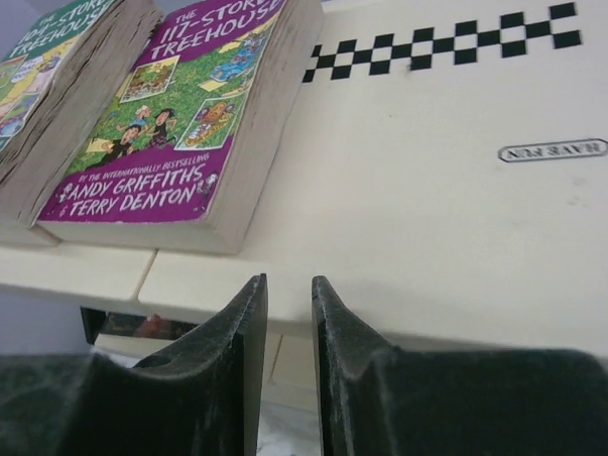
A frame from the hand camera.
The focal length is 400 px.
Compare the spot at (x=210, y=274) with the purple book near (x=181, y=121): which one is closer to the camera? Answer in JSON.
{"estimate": "spot at (x=210, y=274)"}

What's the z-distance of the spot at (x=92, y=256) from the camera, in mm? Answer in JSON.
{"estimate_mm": 228}

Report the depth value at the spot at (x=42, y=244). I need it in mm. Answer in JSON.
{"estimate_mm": 245}

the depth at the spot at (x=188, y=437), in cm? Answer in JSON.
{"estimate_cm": 6.4}

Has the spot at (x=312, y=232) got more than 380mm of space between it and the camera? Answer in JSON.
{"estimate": false}

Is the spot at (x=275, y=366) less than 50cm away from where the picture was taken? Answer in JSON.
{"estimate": true}

